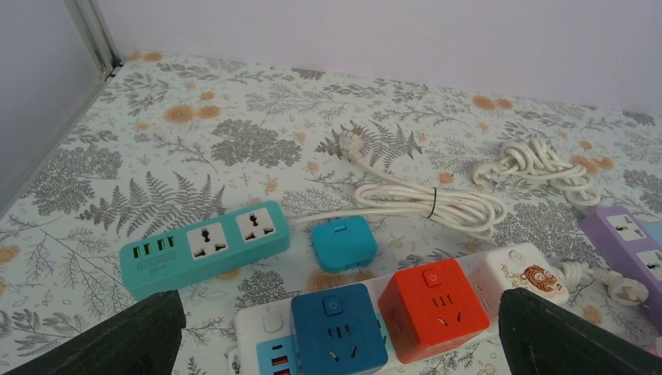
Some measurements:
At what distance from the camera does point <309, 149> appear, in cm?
46.7 cm

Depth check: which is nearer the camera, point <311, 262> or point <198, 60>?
Point <311, 262>

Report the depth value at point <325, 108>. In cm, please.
52.6 cm

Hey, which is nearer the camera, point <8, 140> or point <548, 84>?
Point <8, 140>

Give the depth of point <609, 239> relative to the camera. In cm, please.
40.0 cm

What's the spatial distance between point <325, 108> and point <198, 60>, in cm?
23.9 cm

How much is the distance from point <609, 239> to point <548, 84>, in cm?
30.9 cm

